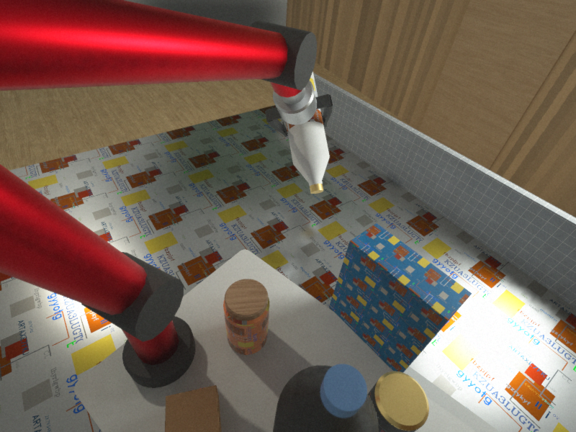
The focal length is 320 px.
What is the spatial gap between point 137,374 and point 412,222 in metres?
0.664

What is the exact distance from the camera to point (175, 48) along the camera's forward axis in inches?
10.66

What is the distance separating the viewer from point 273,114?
26.15 inches

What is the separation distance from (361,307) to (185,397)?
0.294m

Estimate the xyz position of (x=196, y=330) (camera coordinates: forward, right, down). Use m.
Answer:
(0.558, -0.159, 0.201)

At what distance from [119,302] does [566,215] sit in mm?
774

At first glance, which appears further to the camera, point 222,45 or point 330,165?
point 330,165

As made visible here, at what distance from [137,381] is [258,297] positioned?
8.73 inches

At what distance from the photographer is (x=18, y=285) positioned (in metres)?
0.598

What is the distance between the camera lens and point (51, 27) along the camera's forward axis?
7.37 inches

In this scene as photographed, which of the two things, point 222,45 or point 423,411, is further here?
point 423,411

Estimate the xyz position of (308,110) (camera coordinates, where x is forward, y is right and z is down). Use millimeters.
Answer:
(609, 39, -201)

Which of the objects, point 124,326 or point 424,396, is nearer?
point 124,326

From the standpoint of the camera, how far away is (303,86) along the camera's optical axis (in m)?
0.505

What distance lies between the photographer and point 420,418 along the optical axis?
0.377 metres

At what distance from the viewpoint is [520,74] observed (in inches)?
83.12

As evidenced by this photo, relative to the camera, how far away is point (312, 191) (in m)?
0.738

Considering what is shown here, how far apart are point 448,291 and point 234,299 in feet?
0.966

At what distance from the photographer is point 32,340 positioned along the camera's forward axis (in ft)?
1.731

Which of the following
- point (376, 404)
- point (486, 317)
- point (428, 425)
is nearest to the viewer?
point (376, 404)

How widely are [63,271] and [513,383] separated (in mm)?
669

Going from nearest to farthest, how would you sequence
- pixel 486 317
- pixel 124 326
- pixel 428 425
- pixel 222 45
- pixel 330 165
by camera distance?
pixel 222 45
pixel 124 326
pixel 428 425
pixel 486 317
pixel 330 165

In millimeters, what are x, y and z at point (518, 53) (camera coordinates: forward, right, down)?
(2080, 1503, -1057)
